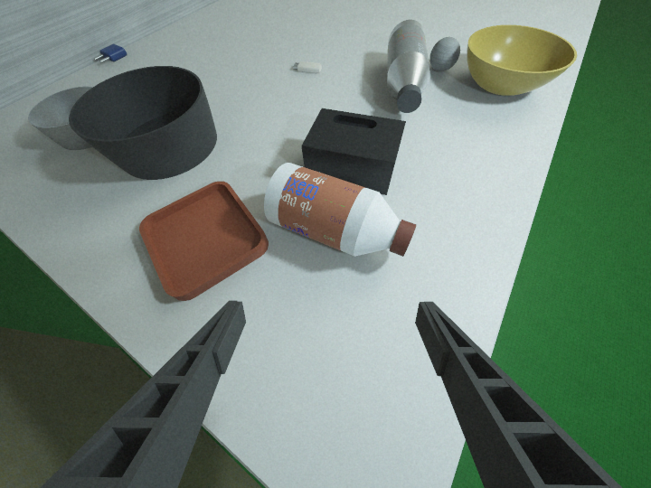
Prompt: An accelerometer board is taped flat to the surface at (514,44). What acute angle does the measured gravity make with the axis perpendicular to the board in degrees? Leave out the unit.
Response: 61

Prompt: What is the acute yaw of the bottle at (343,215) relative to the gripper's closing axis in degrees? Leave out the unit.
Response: 26

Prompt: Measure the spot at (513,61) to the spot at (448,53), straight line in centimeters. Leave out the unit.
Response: 11

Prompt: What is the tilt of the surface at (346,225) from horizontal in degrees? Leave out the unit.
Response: 45

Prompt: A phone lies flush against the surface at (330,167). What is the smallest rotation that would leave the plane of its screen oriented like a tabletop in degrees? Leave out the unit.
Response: 90

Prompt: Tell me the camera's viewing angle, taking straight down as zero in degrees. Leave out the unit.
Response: 30

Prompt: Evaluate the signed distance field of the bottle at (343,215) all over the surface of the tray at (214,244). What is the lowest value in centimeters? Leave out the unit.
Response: 1

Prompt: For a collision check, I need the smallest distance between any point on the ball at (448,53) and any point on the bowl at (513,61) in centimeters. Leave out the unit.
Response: 1

